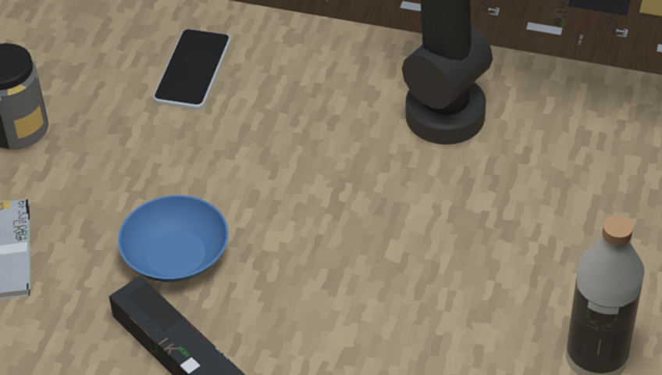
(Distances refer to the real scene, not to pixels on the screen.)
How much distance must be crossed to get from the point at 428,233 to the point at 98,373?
0.427m

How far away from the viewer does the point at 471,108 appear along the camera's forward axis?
1.975 meters

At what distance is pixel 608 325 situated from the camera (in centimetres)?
165.5

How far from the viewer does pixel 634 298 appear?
5.367 ft

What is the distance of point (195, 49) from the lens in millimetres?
2102

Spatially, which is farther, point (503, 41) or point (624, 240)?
point (503, 41)

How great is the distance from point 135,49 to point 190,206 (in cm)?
32.6

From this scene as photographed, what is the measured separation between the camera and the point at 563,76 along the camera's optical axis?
2.061 m

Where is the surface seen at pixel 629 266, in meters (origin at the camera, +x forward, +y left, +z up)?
(1.609, -0.307, -0.081)

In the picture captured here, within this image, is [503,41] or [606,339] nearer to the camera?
[606,339]

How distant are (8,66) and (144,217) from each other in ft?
0.843

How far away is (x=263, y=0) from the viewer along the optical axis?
10.853 ft

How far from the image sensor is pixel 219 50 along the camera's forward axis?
2100 millimetres

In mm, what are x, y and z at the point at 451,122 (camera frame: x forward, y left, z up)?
(1959, -151, 81)

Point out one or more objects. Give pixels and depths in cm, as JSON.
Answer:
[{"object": "bowl", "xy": [173, 237], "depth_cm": 188.1}]

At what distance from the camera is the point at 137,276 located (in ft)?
6.061

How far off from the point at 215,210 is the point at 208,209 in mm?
12

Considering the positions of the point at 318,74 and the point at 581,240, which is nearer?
the point at 581,240
